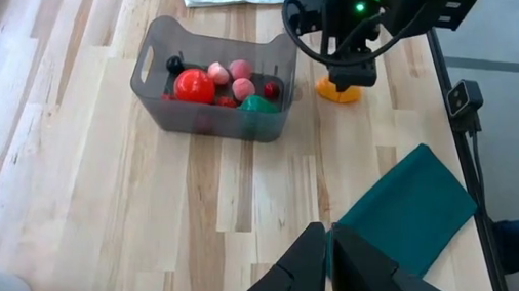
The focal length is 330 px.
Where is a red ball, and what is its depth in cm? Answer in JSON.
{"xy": [188, 85], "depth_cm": 44.5}
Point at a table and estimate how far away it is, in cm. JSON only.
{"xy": [126, 200], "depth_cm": 41.5}
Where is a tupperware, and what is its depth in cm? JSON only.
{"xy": [214, 89], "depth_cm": 49.4}
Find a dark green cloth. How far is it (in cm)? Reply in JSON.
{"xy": [408, 208], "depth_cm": 45.6}
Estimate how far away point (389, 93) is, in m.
0.55
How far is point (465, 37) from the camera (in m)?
1.97
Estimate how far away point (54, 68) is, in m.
0.48
